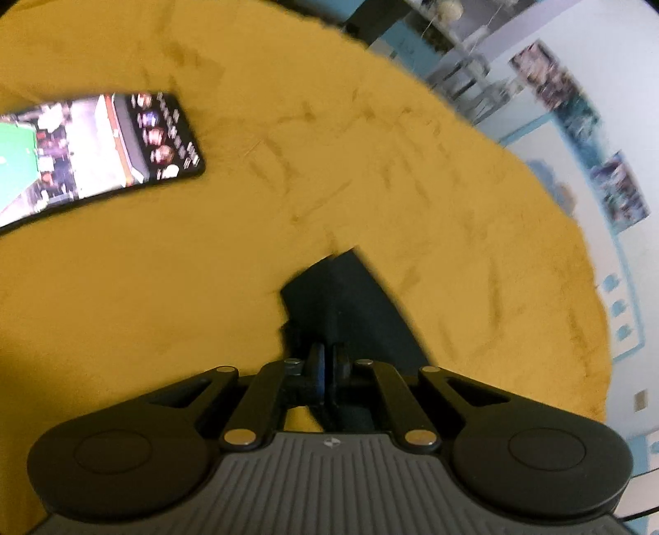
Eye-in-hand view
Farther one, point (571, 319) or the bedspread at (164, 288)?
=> point (571, 319)
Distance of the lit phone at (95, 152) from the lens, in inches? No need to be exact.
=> 4 inches
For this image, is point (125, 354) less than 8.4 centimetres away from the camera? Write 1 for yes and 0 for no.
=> 0
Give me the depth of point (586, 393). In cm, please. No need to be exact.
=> 88 centimetres
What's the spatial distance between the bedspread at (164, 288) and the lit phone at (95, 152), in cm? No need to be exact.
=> 8 centimetres
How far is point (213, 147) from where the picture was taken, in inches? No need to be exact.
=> 7 inches
